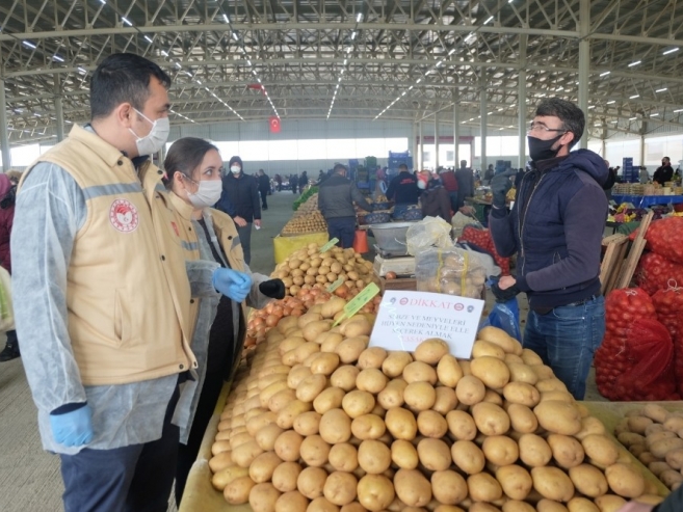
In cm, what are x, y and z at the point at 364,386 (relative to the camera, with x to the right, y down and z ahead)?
(7, 41, 168)

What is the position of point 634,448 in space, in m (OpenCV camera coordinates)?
(1.08, 0.71, 2.01)

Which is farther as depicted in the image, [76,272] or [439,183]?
[439,183]

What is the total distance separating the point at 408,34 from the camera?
2200 centimetres

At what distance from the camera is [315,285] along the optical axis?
4098 millimetres

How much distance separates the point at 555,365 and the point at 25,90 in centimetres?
3164

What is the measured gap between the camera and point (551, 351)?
7.91ft

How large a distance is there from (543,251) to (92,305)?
175cm

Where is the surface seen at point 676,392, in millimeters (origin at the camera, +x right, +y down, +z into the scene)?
(2208, 899, 3608)

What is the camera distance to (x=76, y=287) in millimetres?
1496

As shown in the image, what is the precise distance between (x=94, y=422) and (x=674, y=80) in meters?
24.9

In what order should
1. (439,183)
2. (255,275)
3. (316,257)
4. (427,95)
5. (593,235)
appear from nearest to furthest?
1. (593,235)
2. (255,275)
3. (316,257)
4. (439,183)
5. (427,95)

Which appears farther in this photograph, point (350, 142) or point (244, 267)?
point (350, 142)

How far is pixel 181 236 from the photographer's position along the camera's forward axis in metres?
2.01

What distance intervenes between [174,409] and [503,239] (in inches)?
65.7

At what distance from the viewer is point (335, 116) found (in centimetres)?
3991

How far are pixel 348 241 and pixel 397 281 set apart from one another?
388 cm

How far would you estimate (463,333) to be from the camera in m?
1.81

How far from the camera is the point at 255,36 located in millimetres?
22397

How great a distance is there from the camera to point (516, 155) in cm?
4625

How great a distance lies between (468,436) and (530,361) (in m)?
0.46

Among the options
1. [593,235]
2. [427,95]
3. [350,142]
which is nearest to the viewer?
[593,235]

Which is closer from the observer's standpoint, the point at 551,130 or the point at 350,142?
the point at 551,130
